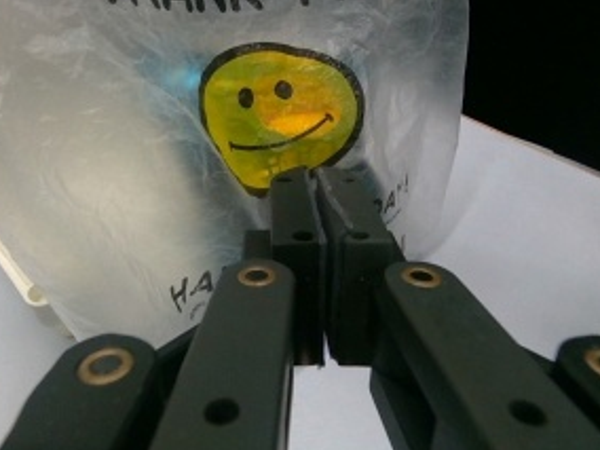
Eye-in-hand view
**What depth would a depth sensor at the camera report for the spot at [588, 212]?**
Around 18.8 in

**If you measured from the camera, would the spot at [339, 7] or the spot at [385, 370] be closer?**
The spot at [385, 370]

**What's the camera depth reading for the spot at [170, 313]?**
Around 9.0 in

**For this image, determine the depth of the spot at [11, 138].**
Around 5.9 in

